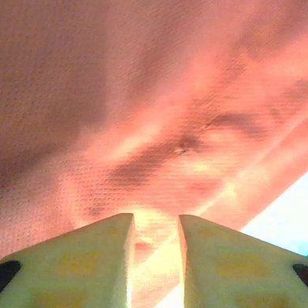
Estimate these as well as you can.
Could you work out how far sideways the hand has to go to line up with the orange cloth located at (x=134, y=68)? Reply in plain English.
That's 7mm left.
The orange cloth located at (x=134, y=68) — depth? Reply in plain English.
Around 104mm.
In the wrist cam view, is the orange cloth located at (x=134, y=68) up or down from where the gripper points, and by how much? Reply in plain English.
Shift 40mm up to line up.
